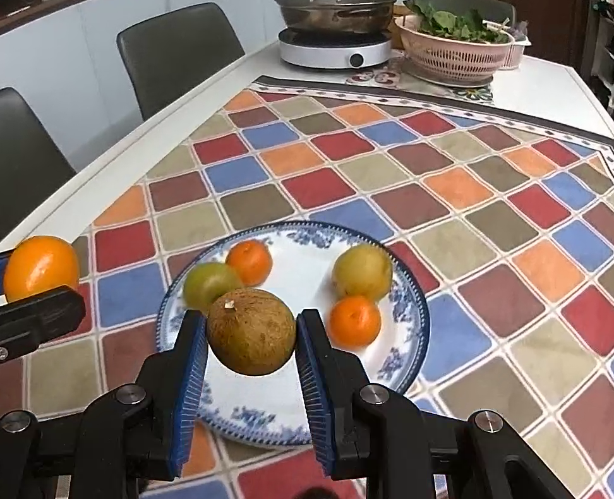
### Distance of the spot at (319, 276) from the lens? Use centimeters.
34.2 centimeters.

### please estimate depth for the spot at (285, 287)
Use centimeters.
33.4 centimeters.

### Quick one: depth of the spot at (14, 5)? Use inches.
33.5 inches.

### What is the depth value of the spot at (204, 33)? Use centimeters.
86.6 centimeters.

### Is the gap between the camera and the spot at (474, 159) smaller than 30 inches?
Yes.

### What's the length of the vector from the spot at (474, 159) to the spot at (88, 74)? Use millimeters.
1044 millimeters.

